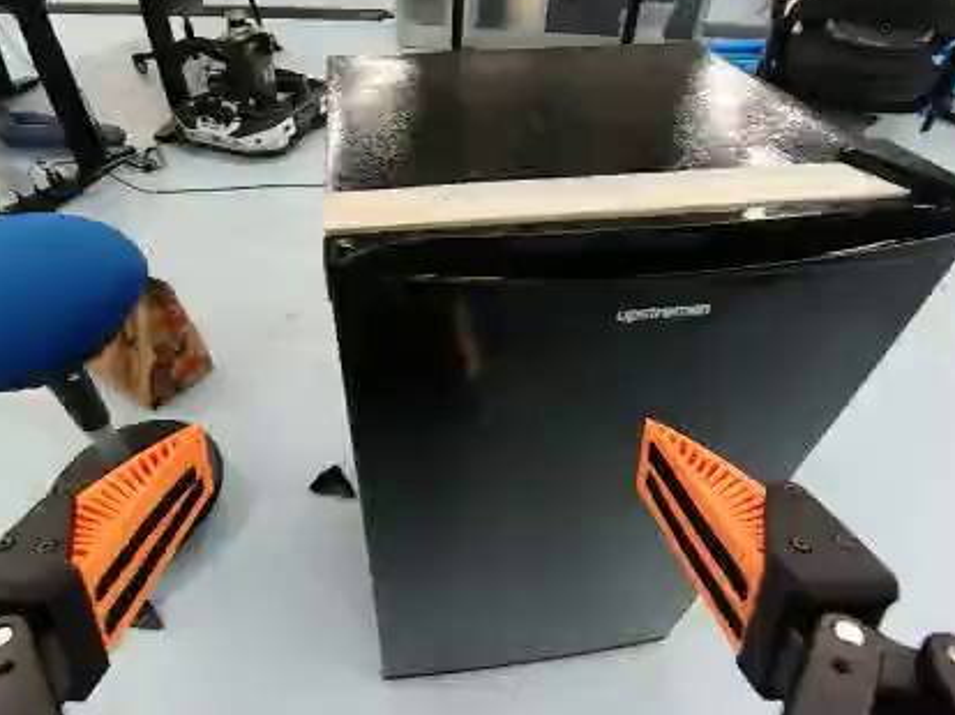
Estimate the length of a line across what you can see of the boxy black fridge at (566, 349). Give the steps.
Actual size ~ 44.8 cm
Endpoints: (342, 372), (913, 314)
Size in the image = sqrt((913 - 342)**2 + (372 - 314)**2) = 574 px
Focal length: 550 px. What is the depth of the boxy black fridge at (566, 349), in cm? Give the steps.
Depth = focal length * actual size / size in the image = 550 * 44.8 / 574 = 42.9 cm
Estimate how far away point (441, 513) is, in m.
0.529
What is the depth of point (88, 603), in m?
0.118
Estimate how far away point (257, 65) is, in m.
2.203
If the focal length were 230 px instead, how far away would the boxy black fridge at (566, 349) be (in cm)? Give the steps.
Depth = focal length * actual size / size in the image = 230 * 44.8 / 574 = 18.0 cm
